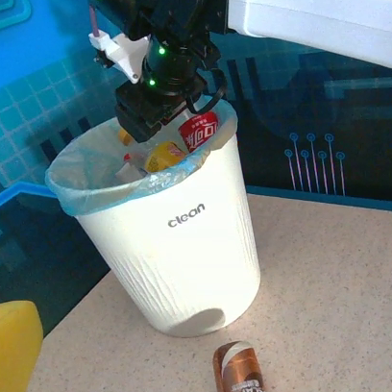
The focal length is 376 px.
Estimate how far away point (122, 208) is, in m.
0.418
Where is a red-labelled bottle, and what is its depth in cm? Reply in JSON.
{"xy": [199, 131], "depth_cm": 52.7}
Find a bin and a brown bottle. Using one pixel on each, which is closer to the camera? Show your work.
Bin: pixel (156, 266), depth ≈ 48.2 cm
Brown bottle: pixel (240, 387), depth ≈ 43.3 cm
Compare the depths: 43.3 < 48.2
Closer to the camera: brown bottle
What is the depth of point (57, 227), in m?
0.673
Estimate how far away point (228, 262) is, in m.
0.523
